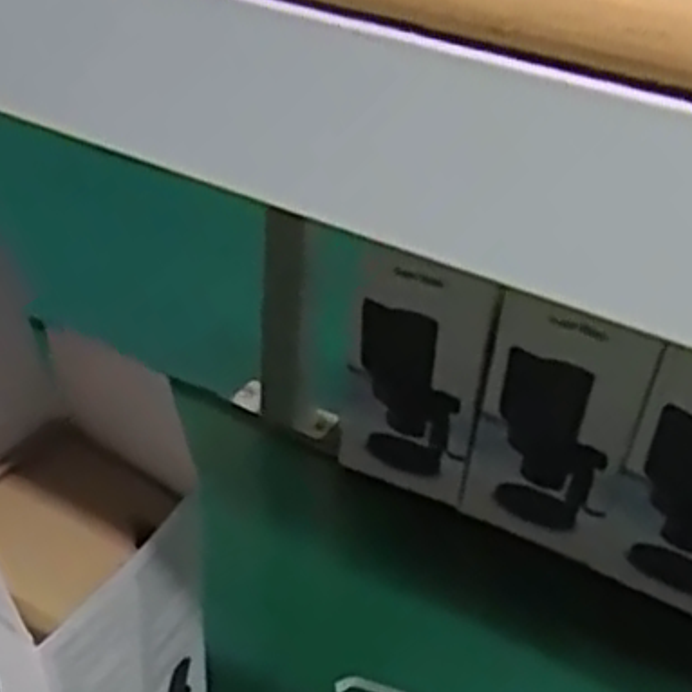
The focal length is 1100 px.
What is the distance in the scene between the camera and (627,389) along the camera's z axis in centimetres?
79.8

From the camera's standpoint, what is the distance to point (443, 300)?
837 millimetres

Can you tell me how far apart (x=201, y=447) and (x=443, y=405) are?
0.656 feet

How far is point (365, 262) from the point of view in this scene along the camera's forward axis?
847 mm

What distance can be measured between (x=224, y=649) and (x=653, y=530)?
0.34 metres

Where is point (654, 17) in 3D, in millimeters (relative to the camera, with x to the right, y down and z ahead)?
(44, -47, 170)

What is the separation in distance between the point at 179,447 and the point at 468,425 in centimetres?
34.2

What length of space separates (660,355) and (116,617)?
40.8cm

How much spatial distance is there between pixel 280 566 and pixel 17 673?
33.0 centimetres

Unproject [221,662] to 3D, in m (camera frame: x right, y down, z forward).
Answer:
(-0.090, 0.230, 0.775)

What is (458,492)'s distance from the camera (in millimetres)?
931

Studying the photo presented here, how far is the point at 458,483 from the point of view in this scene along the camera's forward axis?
928 mm

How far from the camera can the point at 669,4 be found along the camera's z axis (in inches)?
6.60

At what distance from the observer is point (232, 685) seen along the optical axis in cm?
77.0

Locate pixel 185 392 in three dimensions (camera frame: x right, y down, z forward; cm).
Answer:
(-14.0, 4.2, 94.4)

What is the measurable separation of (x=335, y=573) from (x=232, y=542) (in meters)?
0.09

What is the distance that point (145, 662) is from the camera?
64.0 centimetres

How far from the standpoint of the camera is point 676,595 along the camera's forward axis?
86.0 cm
